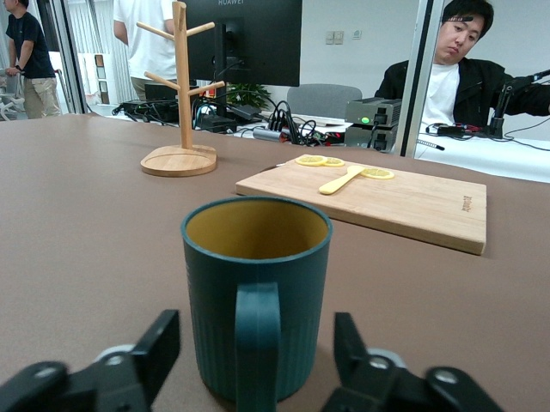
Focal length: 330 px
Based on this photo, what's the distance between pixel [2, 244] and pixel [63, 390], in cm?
About 32.7 cm
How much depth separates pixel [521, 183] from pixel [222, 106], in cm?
About 61.2 cm
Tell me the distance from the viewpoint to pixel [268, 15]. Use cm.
About 107.7 cm
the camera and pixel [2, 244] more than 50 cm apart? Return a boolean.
False
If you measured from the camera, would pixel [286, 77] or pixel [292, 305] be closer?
Pixel [292, 305]
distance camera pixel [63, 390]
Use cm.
About 10.0 cm
